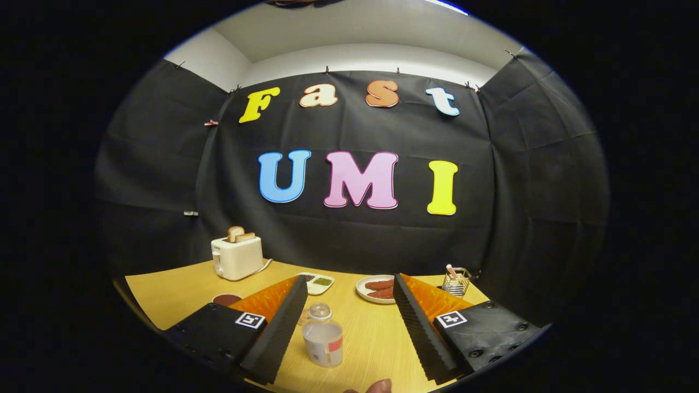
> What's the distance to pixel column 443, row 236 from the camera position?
29.2 in.
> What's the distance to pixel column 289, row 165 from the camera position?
33.3 in.
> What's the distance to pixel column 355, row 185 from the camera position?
31.3 in.
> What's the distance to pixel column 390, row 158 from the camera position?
30.9 in.
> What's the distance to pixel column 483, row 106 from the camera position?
28.4 in.
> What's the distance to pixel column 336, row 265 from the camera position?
31.3 in.
